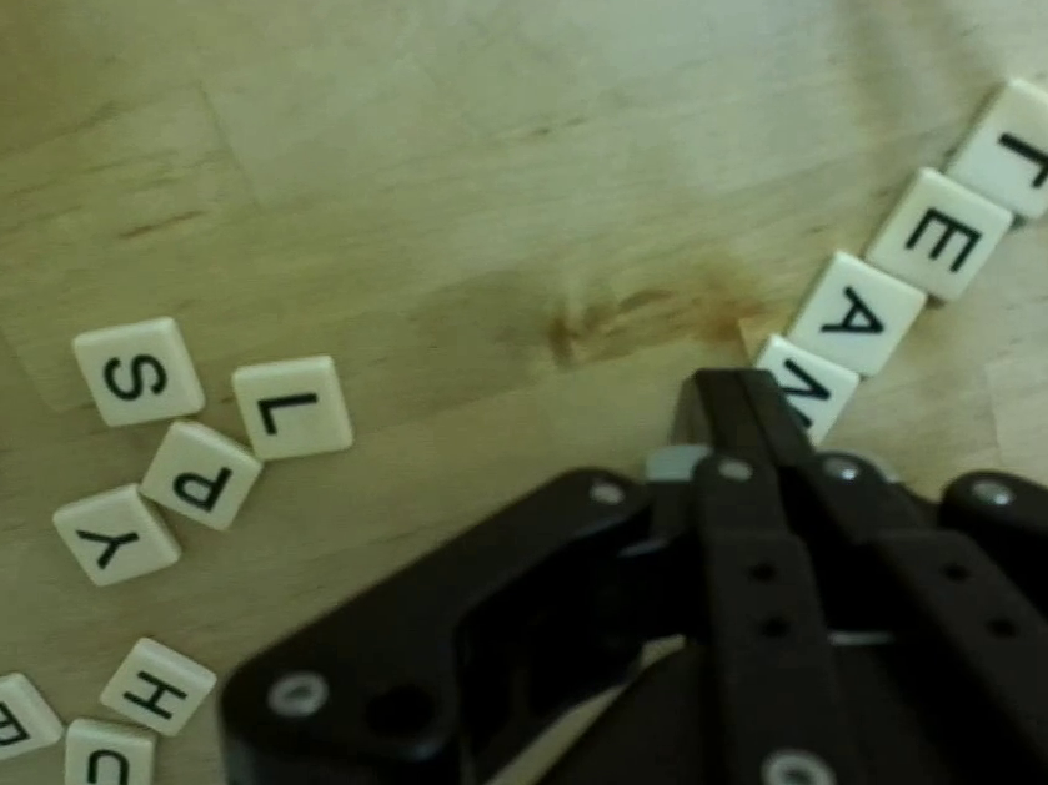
Determine whether the tile @ column 937, row 240 is narrower than 3 centimetres.
Yes.
